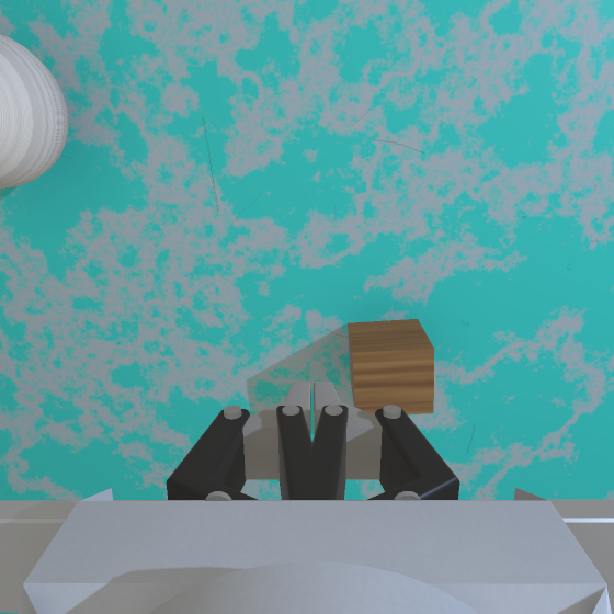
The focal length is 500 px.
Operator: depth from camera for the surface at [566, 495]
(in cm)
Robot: 32.2 cm
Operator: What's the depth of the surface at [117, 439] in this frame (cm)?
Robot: 31.5 cm
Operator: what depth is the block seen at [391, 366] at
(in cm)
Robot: 24.9 cm
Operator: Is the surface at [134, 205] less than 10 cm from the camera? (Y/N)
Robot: N
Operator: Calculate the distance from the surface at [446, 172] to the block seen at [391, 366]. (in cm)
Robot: 10.4 cm
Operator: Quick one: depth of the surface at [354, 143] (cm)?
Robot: 25.6 cm
